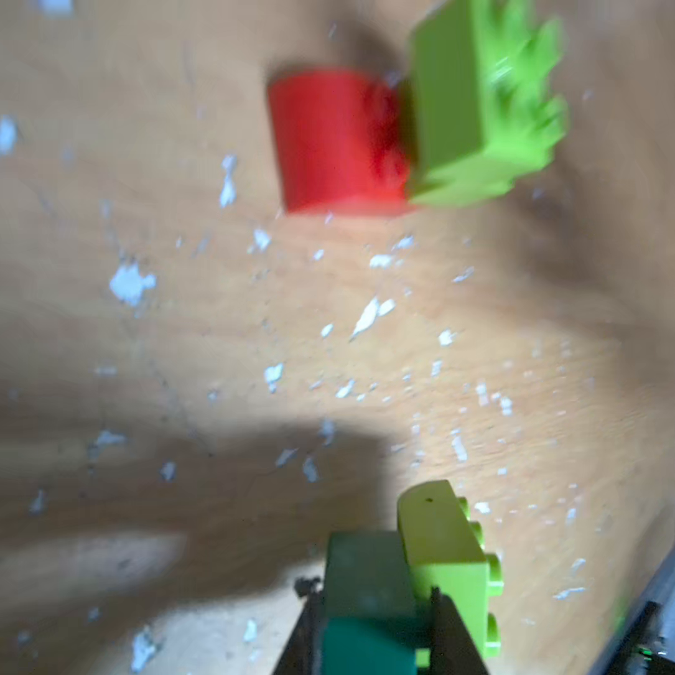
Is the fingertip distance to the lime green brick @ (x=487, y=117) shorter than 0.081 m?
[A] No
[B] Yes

[A] No

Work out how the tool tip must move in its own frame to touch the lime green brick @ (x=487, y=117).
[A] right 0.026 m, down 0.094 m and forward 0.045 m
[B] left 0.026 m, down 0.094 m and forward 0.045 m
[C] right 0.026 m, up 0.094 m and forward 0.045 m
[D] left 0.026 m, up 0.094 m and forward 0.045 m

[C] right 0.026 m, up 0.094 m and forward 0.045 m

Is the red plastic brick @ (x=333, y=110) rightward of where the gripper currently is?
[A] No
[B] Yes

[A] No

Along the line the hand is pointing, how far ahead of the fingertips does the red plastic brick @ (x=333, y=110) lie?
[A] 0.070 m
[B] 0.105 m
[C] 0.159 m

[A] 0.070 m

